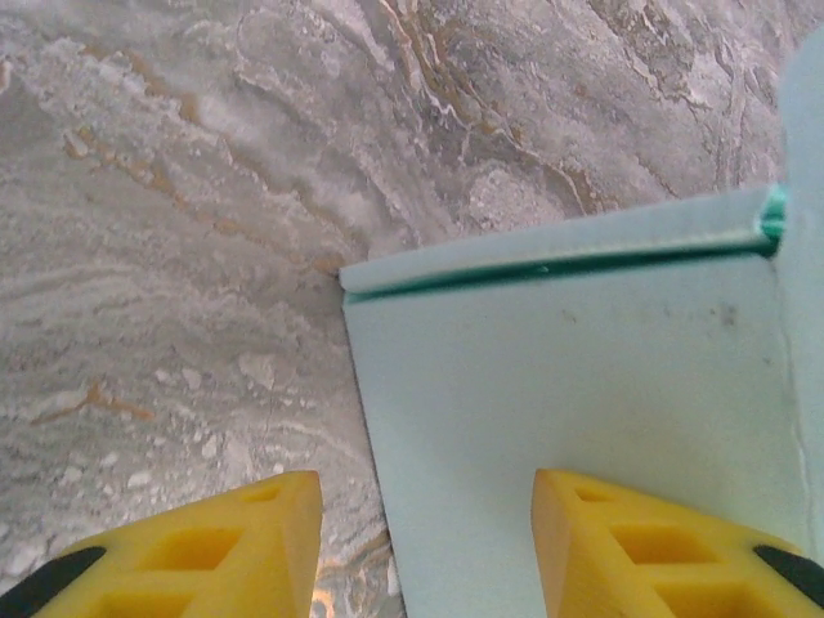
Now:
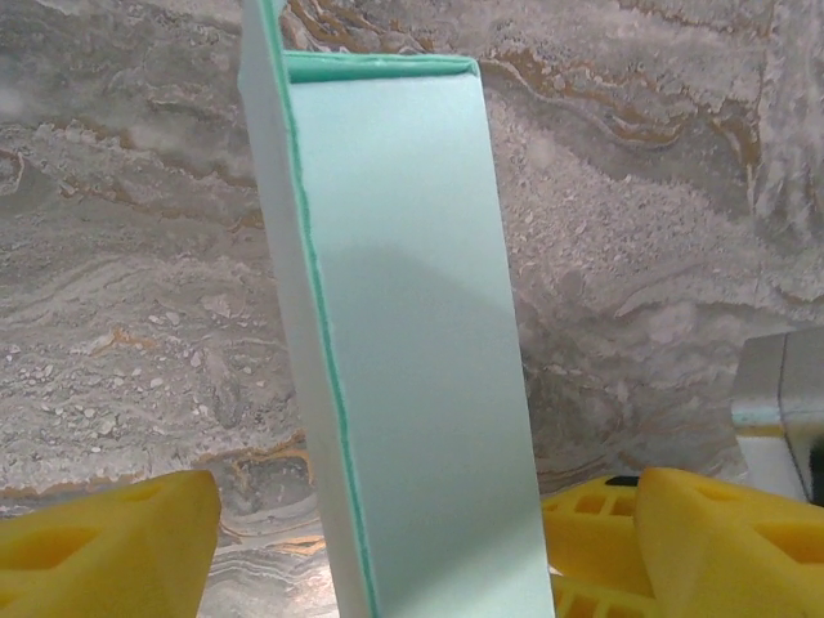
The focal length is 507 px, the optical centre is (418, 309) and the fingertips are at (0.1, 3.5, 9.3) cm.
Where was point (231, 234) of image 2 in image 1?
[297, 276]
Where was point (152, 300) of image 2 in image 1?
[167, 346]
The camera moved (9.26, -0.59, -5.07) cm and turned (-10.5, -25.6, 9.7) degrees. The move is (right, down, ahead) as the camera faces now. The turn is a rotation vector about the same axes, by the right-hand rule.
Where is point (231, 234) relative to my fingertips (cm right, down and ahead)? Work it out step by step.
In image 1: (297, 276)
Lens distortion: small
With the camera's turn undone = (297, 276) rotated by (10.5, 25.6, -9.7) degrees = (515, 182)
Parallax in x = 515 − 231 = 284 px
Pixels from centre = 515 − 418 = 97 px
Depth = (focal length × move right − pixels from centre × move ahead) ÷ parallax = (507 × 9.26 − 97 × (-5.07)) ÷ 284 = (4694.82 − (-491.79)) ÷ 284 = 5186.61 ÷ 284 = 18.3 cm
Right of the camera = (x − centre x) × depth ÷ focal length = (231 − 418) × 18.3 ÷ 507 = -6.7 cm
Down from the camera = (y − centre y) × depth ÷ focal length = (234 − 309) × 18.3 ÷ 507 = -2.7 cm
Offset = (right, down, depth) − fingertips = (-6.7, -2.7, 18.3) − (0.1, 3.5, 9.3) = (-6.8, -6.2, 9.0) cm
Between the fingers? no
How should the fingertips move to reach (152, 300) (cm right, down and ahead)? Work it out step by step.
In image 1: (167, 346)
Lens distortion: small
With the camera's turn undone = (167, 346) rotated by (10.5, 25.6, -9.7) degrees = (412, 272)
Parallax in x = 412 − 152 = 260 px
Pixels from centre = 412 − 418 = -6 px
Depth = (focal length × move right − pixels from centre × move ahead) ÷ parallax = (507 × 9.26 − (-6) × (-5.07)) ÷ 260 = (4694.82 − 30.42) ÷ 260 = 4664.4 ÷ 260 = 17.9 cm
Right of the camera = (x − centre x) × depth ÷ focal length = (152 − 418) × 17.9 ÷ 507 = -9.4 cm
Down from the camera = (y − centre y) × depth ÷ focal length = (300 − 309) × 17.9 ÷ 507 = -0.3 cm
Offset = (right, down, depth) − fingertips = (-9.4, -0.3, 17.9) − (0.1, 3.5, 9.3) = (-9.5, -3.8, 8.6) cm
Between the fingers? no
